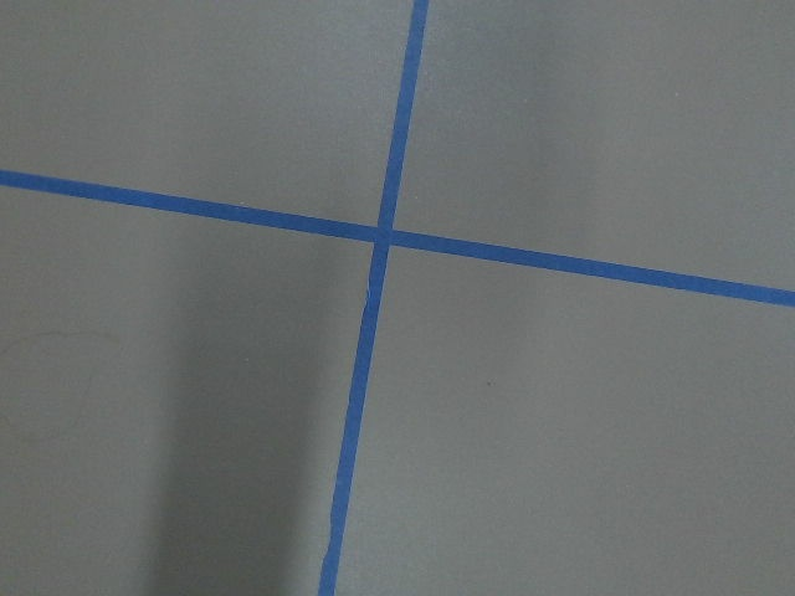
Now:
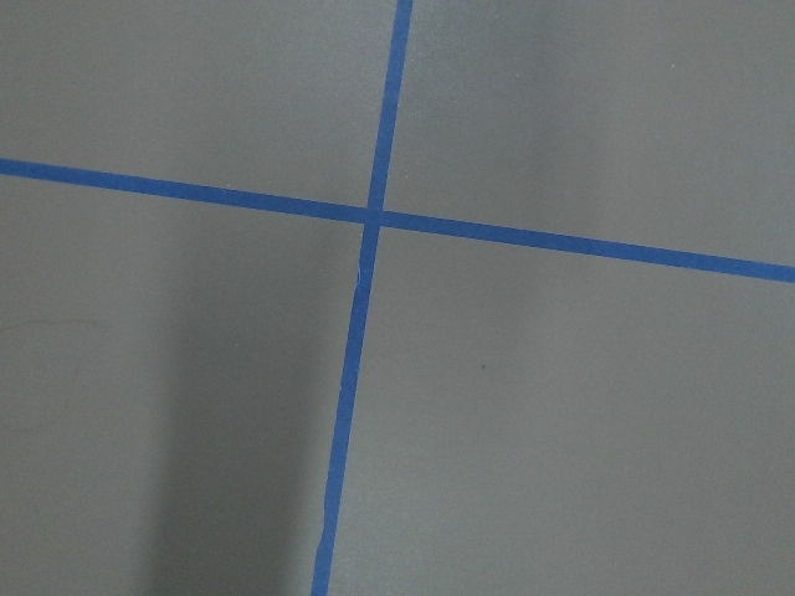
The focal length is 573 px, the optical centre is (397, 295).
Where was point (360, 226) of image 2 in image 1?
[370, 245]
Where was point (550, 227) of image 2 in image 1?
[555, 249]
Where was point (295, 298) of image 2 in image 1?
[305, 314]
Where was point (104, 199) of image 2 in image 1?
[121, 214]
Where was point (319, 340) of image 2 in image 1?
[329, 356]
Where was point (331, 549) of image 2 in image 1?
[336, 561]
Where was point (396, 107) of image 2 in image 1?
[407, 129]
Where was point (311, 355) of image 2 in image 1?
[320, 370]
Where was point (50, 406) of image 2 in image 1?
[63, 417]
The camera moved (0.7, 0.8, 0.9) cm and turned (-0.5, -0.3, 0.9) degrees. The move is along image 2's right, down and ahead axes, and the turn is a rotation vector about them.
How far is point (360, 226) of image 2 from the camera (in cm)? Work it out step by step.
In image 1: (370, 245)
Lens distortion: small
Without the rotation = (370, 245) rotated by (0.5, 0.3, -0.9) degrees = (372, 240)
Parallax in y = 240 - 226 = 14 px
Pixels from centre = 240 - 295 = -55 px
Depth = (focal length * move down - pixels from centre * move ahead) / parallax = (573 * 0.8 - (-55) * 0.9) / 14 = (458.4 - (-49.5)) / 14 = 507.9 / 14 = 36.3 cm
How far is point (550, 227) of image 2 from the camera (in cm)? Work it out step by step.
In image 1: (555, 249)
Lens distortion: small
Without the rotation = (555, 249) rotated by (0.5, 0.3, -0.9) degrees = (558, 241)
Parallax in y = 241 - 227 = 14 px
Pixels from centre = 241 - 295 = -54 px
Depth = (focal length * move down - pixels from centre * move ahead) / parallax = (573 * 0.8 - (-54) * 0.9) / 14 = (458.4 - (-48.6)) / 14 = 507 / 14 = 36.2 cm
